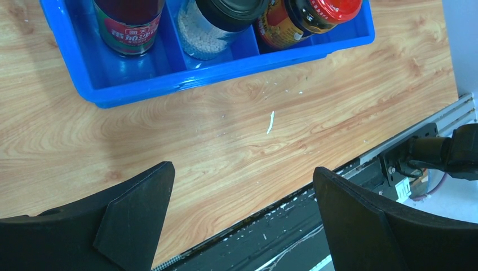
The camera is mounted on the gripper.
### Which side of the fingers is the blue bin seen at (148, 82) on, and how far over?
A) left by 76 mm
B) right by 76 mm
A) left by 76 mm

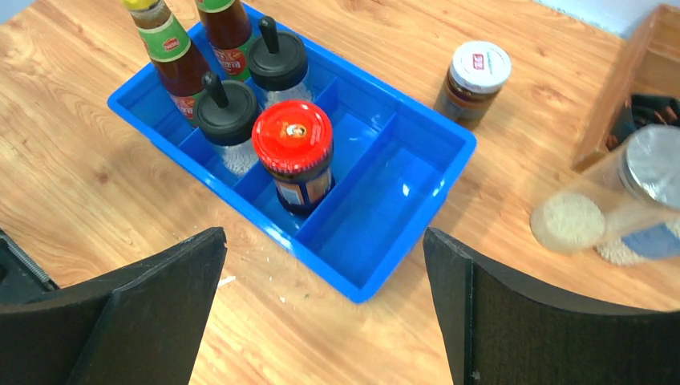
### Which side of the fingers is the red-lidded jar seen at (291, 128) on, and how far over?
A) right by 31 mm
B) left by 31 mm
B) left by 31 mm

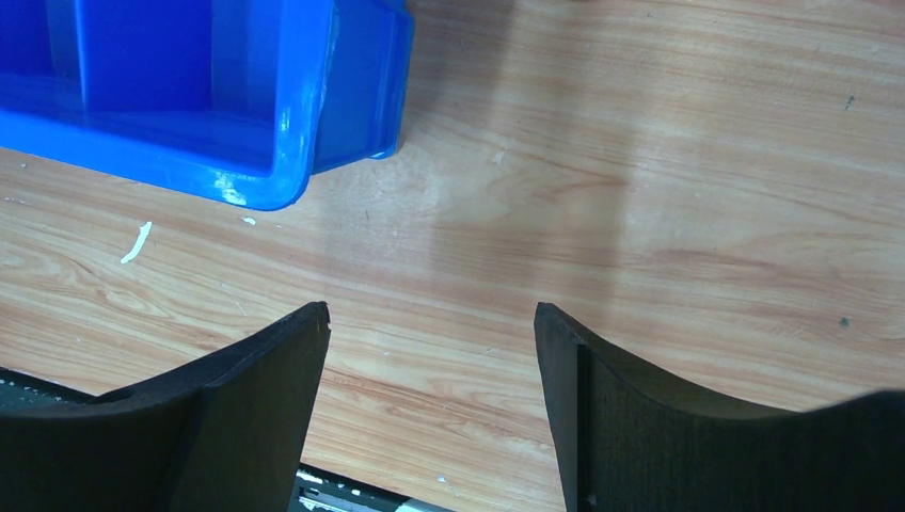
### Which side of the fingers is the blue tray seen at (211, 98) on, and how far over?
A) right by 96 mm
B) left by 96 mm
B) left by 96 mm

